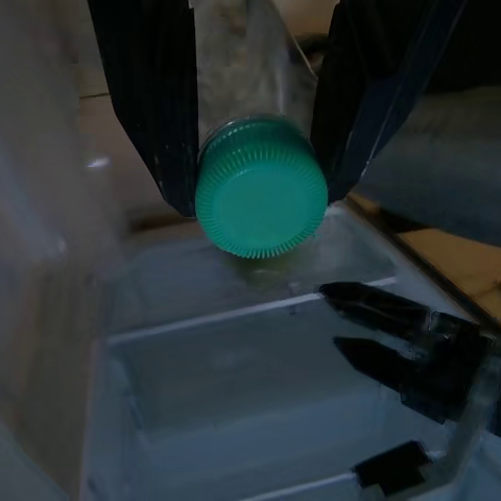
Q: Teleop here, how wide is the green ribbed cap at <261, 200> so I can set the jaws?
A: ~1.1 inches
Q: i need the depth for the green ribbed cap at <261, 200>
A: ~3.5 inches
